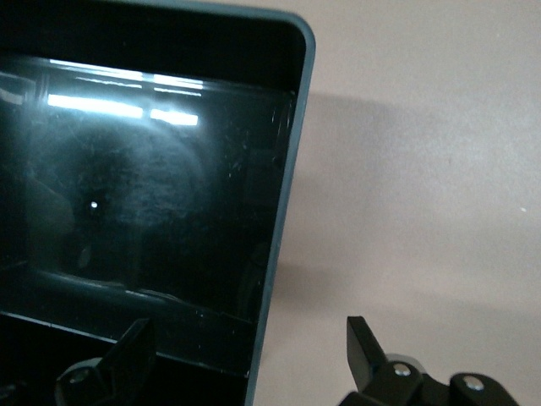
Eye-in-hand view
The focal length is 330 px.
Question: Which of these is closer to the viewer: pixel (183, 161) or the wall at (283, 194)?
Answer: wall at (283, 194)

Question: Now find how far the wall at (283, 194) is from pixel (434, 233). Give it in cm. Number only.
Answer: 14.3

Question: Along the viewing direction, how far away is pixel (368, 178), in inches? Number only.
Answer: 8.9

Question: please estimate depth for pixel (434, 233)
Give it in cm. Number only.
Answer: 22.4

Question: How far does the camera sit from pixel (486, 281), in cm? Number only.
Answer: 22.3

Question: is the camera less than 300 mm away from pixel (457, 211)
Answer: Yes.

